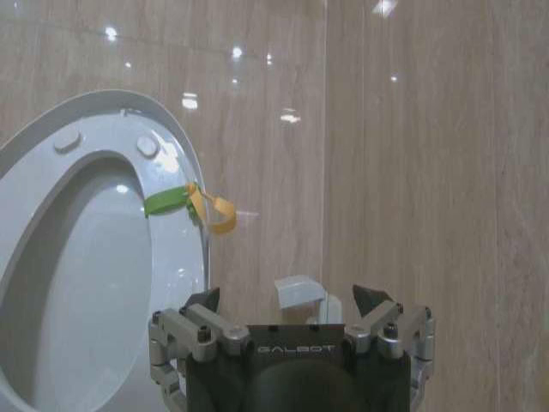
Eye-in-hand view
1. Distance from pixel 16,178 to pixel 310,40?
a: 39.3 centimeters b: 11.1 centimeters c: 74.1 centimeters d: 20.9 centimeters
c
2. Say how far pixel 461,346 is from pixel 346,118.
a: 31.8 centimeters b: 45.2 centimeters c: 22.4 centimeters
b
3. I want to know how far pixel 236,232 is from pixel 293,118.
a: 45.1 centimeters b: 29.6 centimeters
b
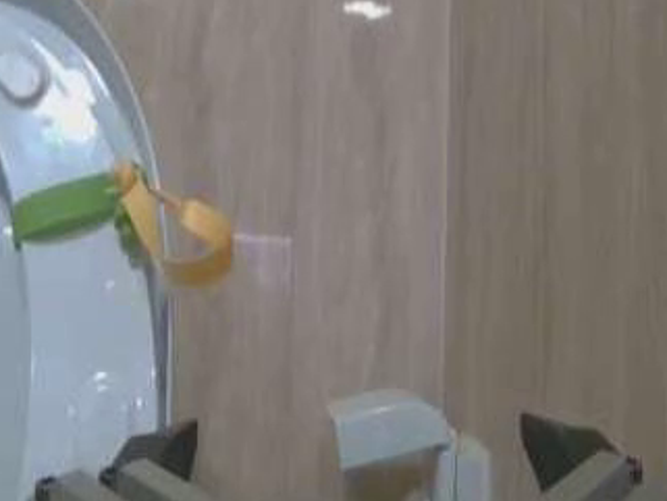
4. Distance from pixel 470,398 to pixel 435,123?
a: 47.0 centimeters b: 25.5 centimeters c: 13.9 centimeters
b
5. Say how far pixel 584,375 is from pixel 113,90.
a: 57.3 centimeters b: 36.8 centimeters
b
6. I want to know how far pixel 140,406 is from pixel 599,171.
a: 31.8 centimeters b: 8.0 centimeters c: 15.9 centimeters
a
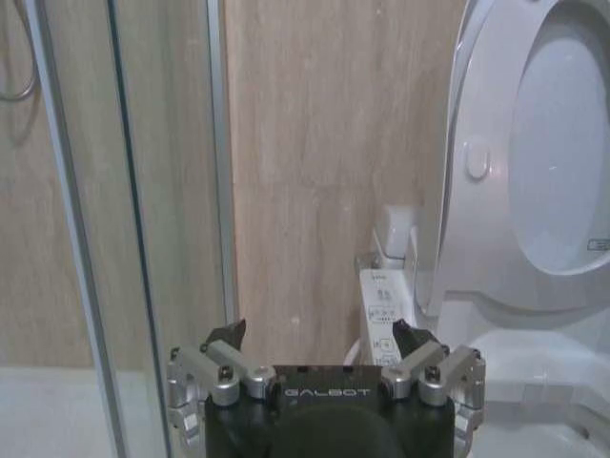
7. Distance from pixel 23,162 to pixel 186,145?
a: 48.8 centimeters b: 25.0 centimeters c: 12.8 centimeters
a
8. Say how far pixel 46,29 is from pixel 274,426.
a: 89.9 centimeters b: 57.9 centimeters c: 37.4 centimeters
c
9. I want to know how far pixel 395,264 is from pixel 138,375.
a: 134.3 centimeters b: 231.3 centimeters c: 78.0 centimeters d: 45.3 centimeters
d
